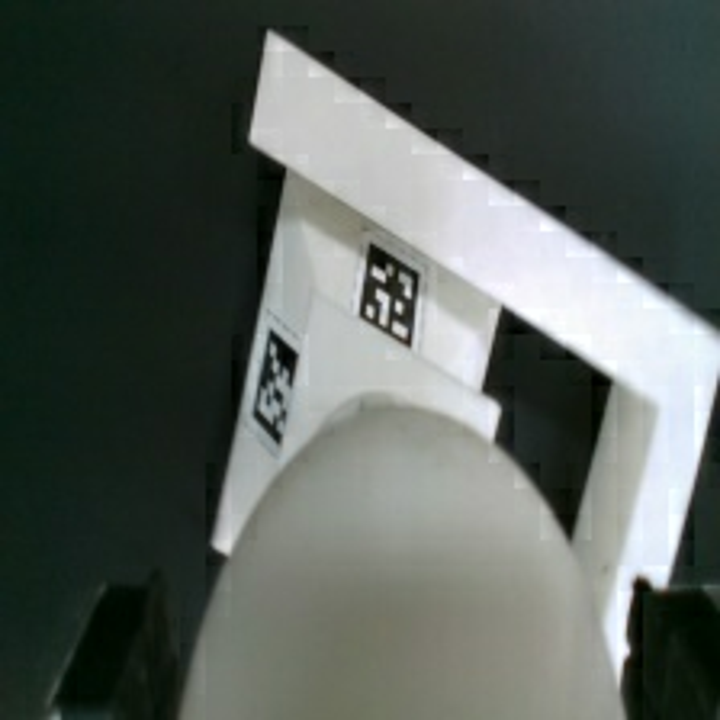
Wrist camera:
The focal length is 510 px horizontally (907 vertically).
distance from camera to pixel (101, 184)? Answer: Approximately 0.19 metres
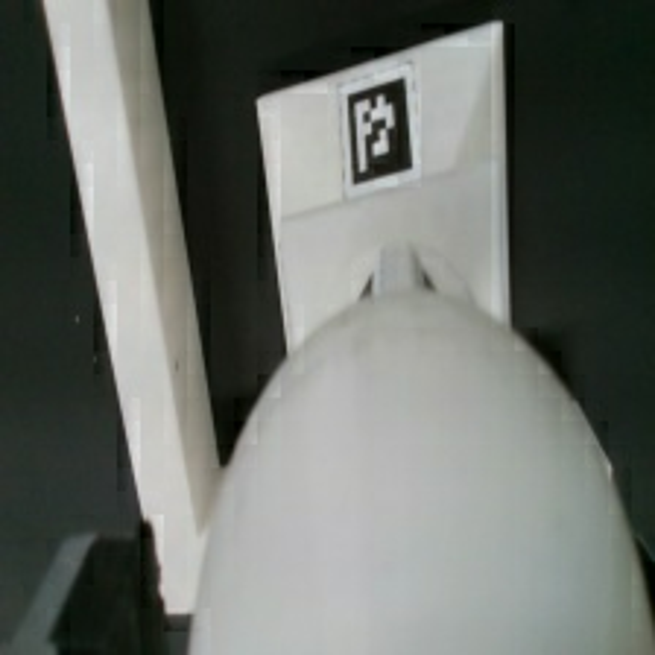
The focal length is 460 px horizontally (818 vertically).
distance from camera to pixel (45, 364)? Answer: Approximately 0.20 metres
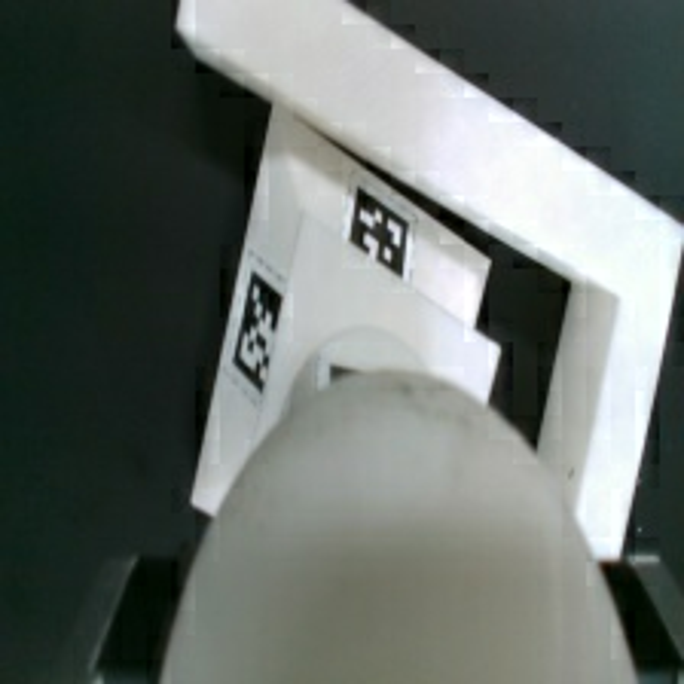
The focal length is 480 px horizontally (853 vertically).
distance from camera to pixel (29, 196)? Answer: Approximately 0.17 metres
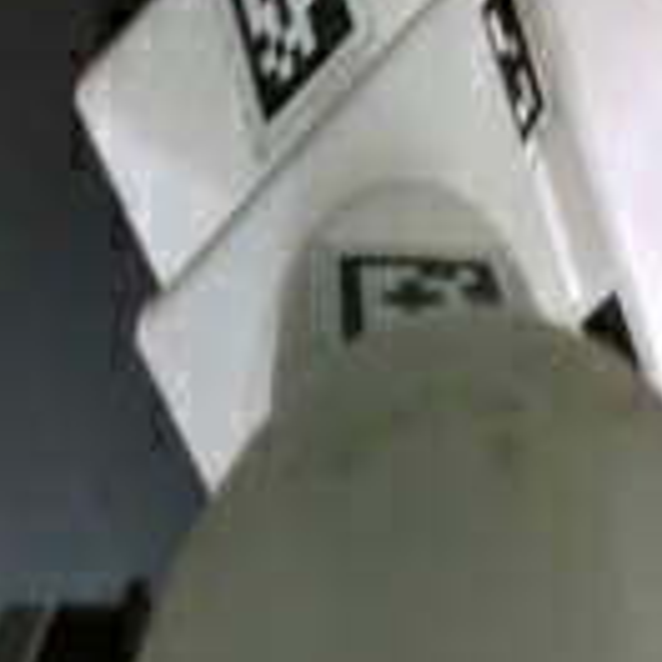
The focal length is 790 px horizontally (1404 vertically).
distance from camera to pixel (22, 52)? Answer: Approximately 0.17 metres
